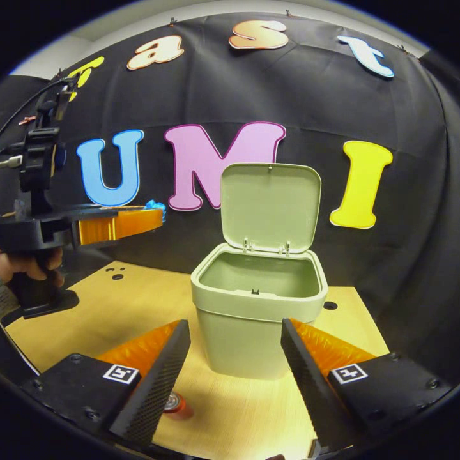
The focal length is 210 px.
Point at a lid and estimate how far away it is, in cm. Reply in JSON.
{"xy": [269, 190], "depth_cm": 35.6}
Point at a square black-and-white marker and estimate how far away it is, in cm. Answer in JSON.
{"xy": [349, 374], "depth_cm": 5.8}
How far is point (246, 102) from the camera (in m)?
0.43
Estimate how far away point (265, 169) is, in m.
0.34
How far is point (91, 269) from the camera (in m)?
0.77
